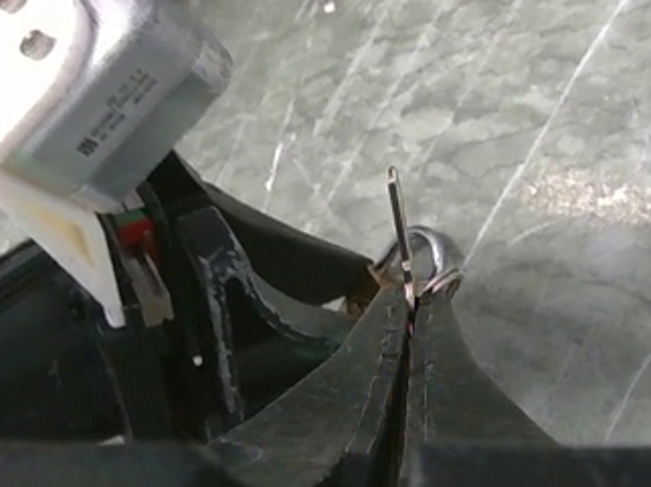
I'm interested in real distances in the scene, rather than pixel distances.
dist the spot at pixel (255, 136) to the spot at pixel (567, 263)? About 0.18 m.
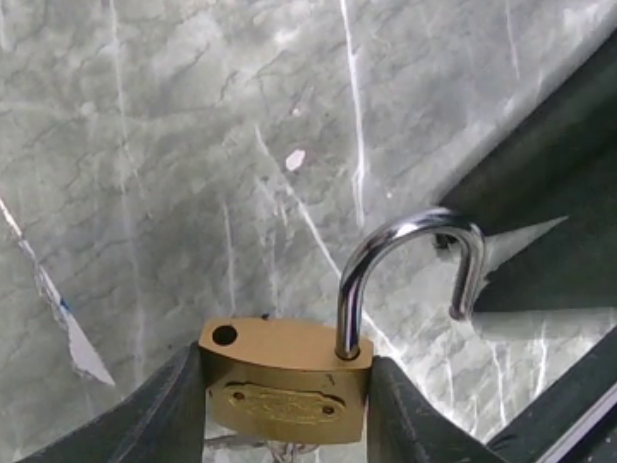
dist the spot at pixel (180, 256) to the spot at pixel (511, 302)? About 0.12 m.
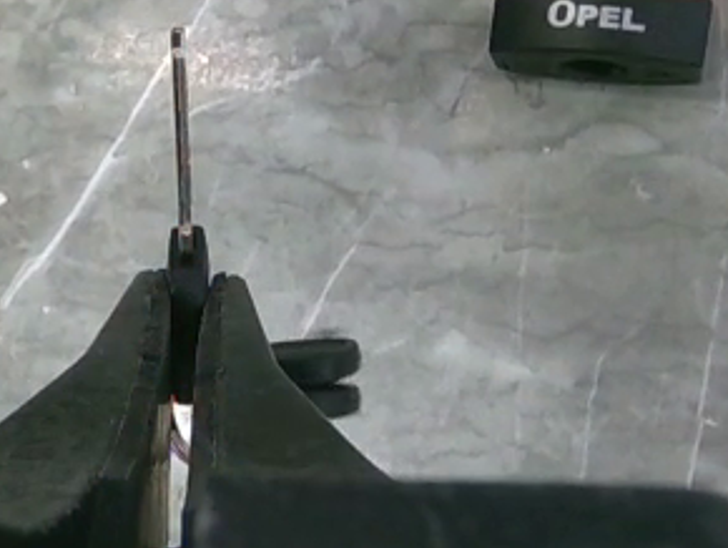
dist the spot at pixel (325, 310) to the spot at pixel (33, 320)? About 0.09 m.
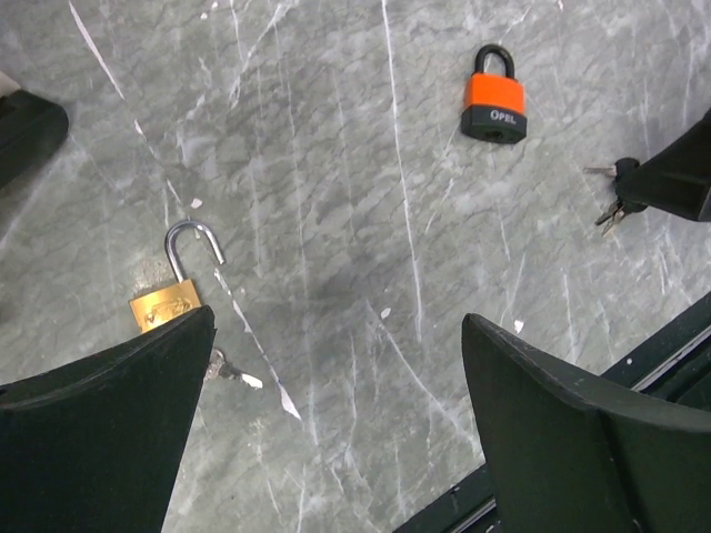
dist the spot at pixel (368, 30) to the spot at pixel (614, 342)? About 0.31 m.
